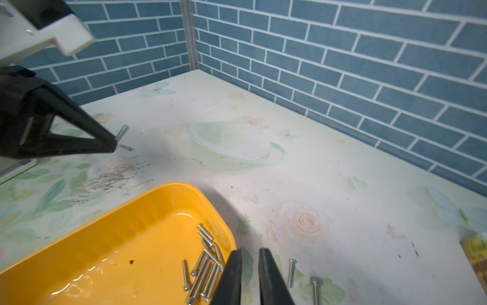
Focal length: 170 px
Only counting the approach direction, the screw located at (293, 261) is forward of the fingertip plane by 0.105 meters.
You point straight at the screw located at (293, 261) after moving 0.070 meters to the right and 0.157 meters down.
